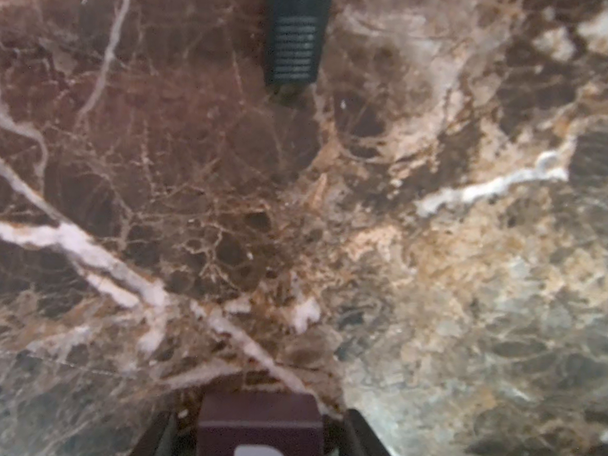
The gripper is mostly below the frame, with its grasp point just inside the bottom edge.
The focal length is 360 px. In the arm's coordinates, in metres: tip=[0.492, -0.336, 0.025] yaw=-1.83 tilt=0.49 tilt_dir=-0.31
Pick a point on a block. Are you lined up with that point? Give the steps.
Block: at (257, 431)
Where the gripper would land: (257, 429)
Error right in the image: about 0.000 m
Error up in the image: about 0.005 m
Image right, in the arm's axes = (cos(yaw), sin(yaw)) = (cos(-1.83), sin(-1.83)) = (-0.256, -0.967)
Image up, in the arm's axes = (-sin(yaw), cos(yaw)) = (0.967, -0.256)
Move = error right * image right + error up * image up = 0.000 * (-0.256, -0.967) + 0.005 * (0.967, -0.256) = (0.005, -0.001) m
New position = tip + move = (0.492, -0.336) + (0.005, -0.001) = (0.497, -0.337) m
Distance to move = sqrt(0.005^2 + (-0.001)^2) = 0.005 m
Lined up (within 0.02 m)? 0.005 < 0.02, so yes
